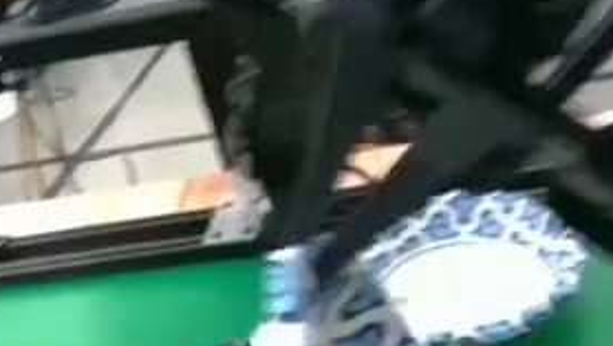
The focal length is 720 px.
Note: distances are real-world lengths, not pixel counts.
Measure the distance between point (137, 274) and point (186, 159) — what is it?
2.398 meters

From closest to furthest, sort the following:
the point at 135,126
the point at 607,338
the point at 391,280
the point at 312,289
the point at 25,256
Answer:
the point at 312,289, the point at 607,338, the point at 391,280, the point at 25,256, the point at 135,126

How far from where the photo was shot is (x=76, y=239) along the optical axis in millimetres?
743

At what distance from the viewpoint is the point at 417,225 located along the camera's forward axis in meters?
0.599

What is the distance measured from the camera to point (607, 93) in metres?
2.861

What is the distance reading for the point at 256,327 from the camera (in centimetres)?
57.0

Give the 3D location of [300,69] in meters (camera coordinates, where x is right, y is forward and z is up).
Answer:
(-0.002, 0.213, 0.030)

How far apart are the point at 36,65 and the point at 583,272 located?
869 millimetres

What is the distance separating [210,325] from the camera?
583 mm

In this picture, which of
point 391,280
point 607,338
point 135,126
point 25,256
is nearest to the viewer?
point 607,338

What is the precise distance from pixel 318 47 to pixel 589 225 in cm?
11.2

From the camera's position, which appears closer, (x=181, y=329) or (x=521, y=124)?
(x=521, y=124)

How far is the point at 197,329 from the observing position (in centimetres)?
58.3

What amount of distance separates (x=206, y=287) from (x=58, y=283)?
16.5 centimetres

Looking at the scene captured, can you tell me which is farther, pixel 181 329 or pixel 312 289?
pixel 181 329

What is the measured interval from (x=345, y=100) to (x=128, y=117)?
3489 mm

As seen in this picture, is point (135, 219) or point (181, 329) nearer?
point (181, 329)

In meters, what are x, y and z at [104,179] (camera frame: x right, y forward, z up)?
(-0.859, 3.033, -0.032)

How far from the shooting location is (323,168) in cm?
20.3

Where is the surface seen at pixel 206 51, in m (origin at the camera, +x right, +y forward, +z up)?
(-0.144, 1.042, 0.171)

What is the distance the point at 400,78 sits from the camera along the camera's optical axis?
211 mm

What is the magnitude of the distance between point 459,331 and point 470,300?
0.229 ft

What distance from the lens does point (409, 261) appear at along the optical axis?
1.923 ft
